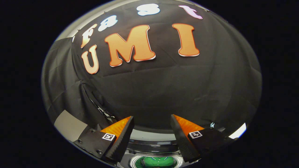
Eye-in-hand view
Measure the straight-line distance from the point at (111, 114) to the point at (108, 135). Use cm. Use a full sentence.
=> The real-world distance between the point at (111, 114) and the point at (108, 135) is approximately 120.4 cm.
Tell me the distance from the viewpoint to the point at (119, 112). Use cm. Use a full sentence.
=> The picture puts the point at (119, 112) at a depth of 89.1 cm.
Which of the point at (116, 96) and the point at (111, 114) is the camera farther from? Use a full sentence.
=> Seen from the camera, of the point at (116, 96) and the point at (111, 114) the further one is the point at (111, 114).
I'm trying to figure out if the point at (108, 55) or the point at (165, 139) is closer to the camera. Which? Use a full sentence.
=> Between the point at (165, 139) and the point at (108, 55), the nearer to the camera turns out to be the point at (108, 55).
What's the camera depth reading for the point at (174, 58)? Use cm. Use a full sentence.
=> Looking through the camera, the point at (174, 58) is about 47.0 cm away.
